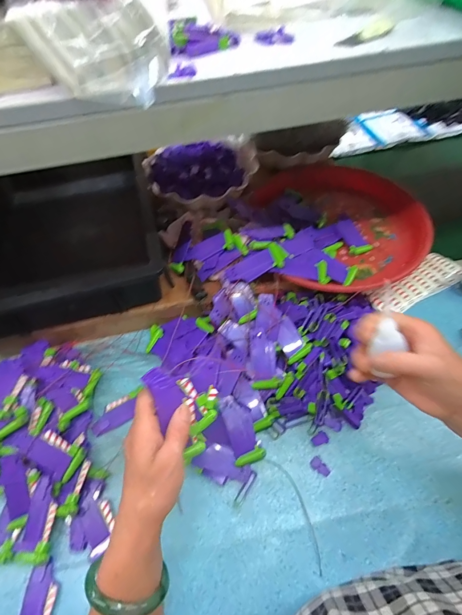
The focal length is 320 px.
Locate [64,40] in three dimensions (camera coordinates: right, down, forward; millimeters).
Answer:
(-130, -209, 247)

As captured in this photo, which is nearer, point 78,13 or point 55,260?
point 78,13

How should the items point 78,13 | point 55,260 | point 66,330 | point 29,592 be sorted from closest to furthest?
1. point 78,13
2. point 29,592
3. point 66,330
4. point 55,260

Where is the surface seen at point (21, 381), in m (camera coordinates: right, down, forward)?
(-0.300, 0.105, 0.452)

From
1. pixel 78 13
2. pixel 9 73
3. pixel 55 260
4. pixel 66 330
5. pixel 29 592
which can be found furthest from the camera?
pixel 55 260

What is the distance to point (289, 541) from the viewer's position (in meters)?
0.384

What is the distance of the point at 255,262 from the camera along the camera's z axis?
497mm

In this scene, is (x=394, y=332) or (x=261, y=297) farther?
(x=261, y=297)

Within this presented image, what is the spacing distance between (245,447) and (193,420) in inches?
5.42

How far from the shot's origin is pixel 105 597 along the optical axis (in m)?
0.262

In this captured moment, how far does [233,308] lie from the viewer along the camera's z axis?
1.655 feet

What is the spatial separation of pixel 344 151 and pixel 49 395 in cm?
88.9

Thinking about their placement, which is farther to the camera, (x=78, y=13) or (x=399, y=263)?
(x=399, y=263)

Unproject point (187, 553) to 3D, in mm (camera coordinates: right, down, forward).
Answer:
(-53, 300, 385)

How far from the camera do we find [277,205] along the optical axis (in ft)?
2.021

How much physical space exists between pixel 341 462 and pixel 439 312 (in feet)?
1.047

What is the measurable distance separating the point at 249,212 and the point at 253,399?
33.0 cm

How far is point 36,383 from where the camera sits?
0.471m

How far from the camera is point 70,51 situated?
0.827 ft

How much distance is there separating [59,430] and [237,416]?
0.251 m

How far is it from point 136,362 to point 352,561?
1.285 feet

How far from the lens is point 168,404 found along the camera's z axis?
0.316m

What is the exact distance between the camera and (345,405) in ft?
1.501
